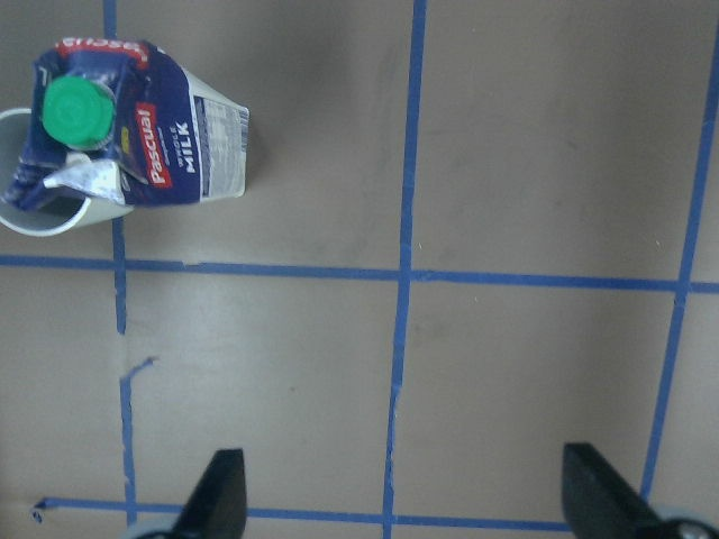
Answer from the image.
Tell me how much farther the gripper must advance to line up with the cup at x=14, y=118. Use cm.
18.9 centimeters

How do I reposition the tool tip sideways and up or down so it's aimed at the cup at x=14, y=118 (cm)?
23.6 centimeters left; 13.5 centimeters up

